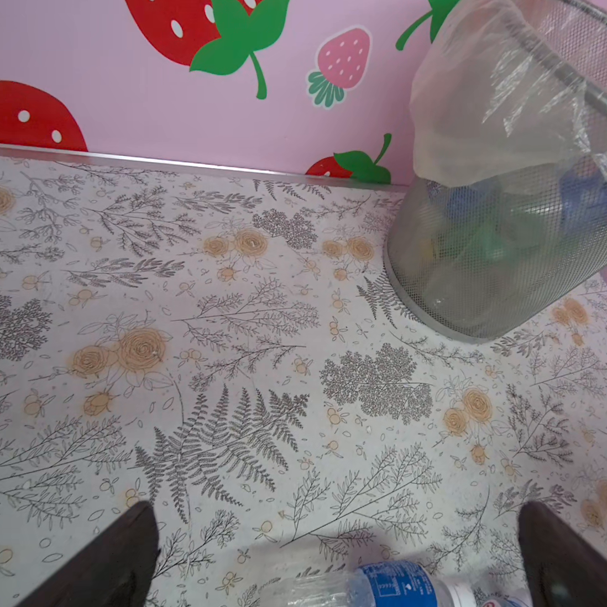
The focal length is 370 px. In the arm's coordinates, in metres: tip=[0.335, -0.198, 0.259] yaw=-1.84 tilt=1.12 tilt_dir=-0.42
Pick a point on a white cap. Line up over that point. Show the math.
White cap: at (458, 591)
Spot straight below the gripper: (246, 568)
Gap right in the picture ≈ 0.159 m
Gap up in the picture ≈ -0.013 m
Picture right, in the arm's axes = (cos(yaw), sin(yaw)) = (cos(-1.84), sin(-1.84)) = (-0.266, -0.964)
Picture up, in the arm's axes = (-sin(yaw), cos(yaw)) = (0.964, -0.266)
Move = gap right * picture right + gap up * picture up = 0.159 * (-0.266, -0.964) + (-0.013) * (0.964, -0.266) = (-0.055, -0.150) m
Target = tip + move = (0.335, -0.198) + (-0.055, -0.150) = (0.280, -0.348) m
Distance to move = sqrt((-0.055)^2 + (-0.150)^2) = 0.160 m
Lined up before the move (within 0.02 m)? 0.160 >= 0.02, so no
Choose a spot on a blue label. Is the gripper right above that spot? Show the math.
Blue label: at (406, 600)
Spot straight below the gripper: (246, 568)
Gap right in the picture ≈ 0.107 m
Gap up in the picture ≈ -0.018 m
Picture right, in the arm's axes = (cos(yaw), sin(yaw)) = (cos(-1.84), sin(-1.84)) = (-0.266, -0.964)
Picture up, in the arm's axes = (-sin(yaw), cos(yaw)) = (0.964, -0.266)
Move = gap right * picture right + gap up * picture up = 0.107 * (-0.266, -0.964) + (-0.018) * (0.964, -0.266) = (-0.046, -0.098) m
Target = tip + move = (0.335, -0.198) + (-0.046, -0.098) = (0.289, -0.296) m
Distance to move = sqrt((-0.046)^2 + (-0.098)^2) = 0.108 m
Lined up (within 0.02 m)? 0.108 >= 0.02, so no
